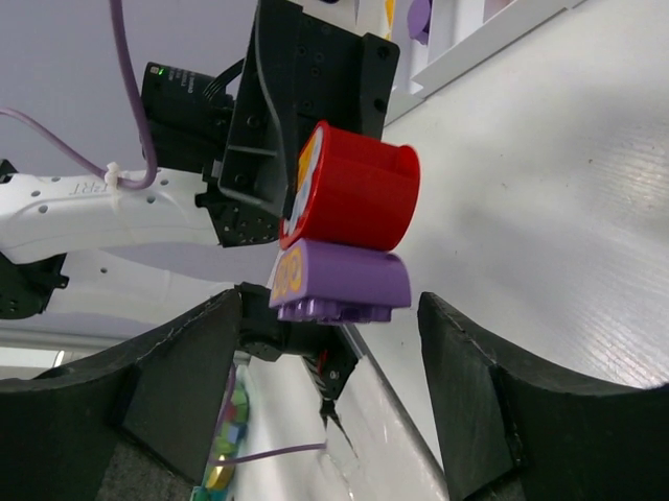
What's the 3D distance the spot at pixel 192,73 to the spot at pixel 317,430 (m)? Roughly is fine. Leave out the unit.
0.48
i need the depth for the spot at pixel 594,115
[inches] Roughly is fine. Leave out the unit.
12
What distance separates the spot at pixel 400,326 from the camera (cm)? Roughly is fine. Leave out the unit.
45
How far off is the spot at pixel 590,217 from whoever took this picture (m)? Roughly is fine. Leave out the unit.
0.28
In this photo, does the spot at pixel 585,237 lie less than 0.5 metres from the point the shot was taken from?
yes
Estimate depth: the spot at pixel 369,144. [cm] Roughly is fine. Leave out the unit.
13
